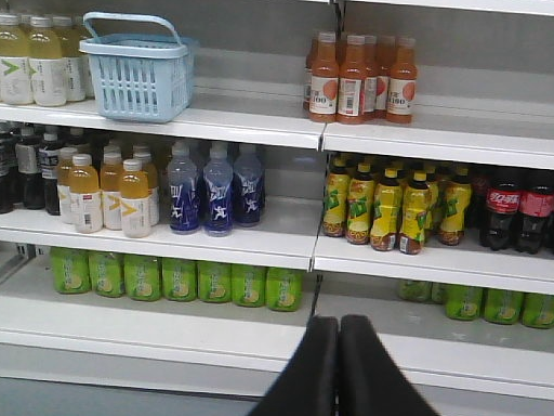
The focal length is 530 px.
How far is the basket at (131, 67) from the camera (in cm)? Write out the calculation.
Actual size: about 23.8 cm
Edge pixels: (89, 65), (194, 71)
Apparent size = sqrt((194 - 89)^2 + (71 - 65)^2) = 105 px
Distance from the camera = focal length * actual size / apparent size = 530 * 23.8 / 105 = 120.1 cm
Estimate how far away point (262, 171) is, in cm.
140.8
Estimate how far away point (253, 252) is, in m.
1.282
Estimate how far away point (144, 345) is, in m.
1.332
